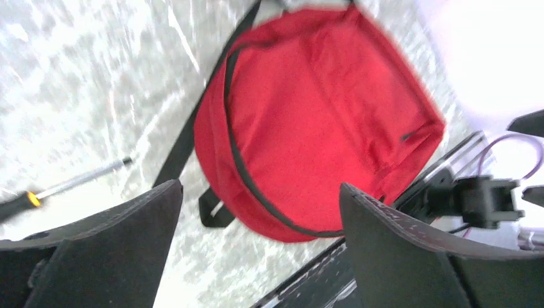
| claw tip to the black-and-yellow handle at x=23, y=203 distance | 29 cm |
